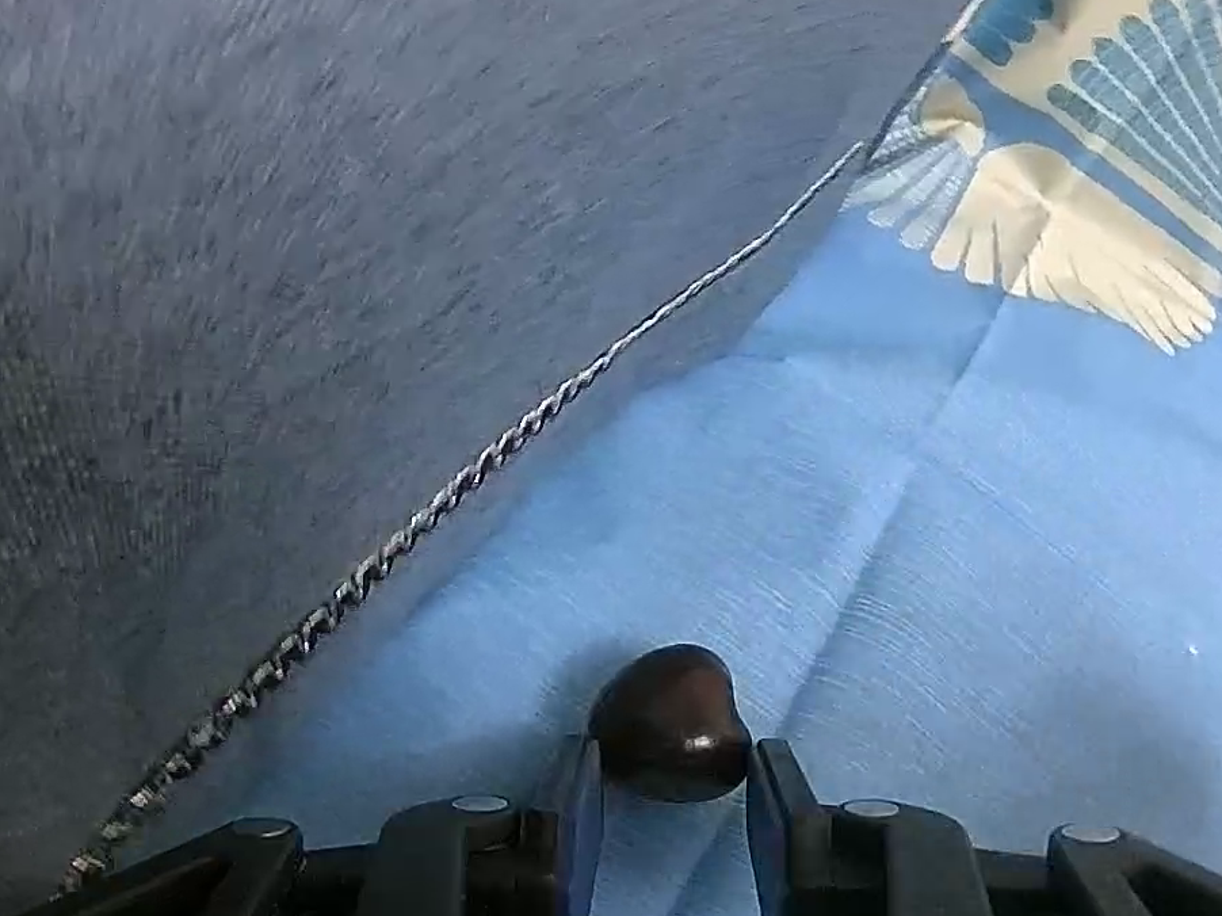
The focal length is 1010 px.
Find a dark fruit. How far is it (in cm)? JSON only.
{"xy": [669, 724], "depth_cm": 15.0}
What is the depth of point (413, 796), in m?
0.180
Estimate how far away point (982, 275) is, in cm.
36.4
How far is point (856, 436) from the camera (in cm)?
27.7
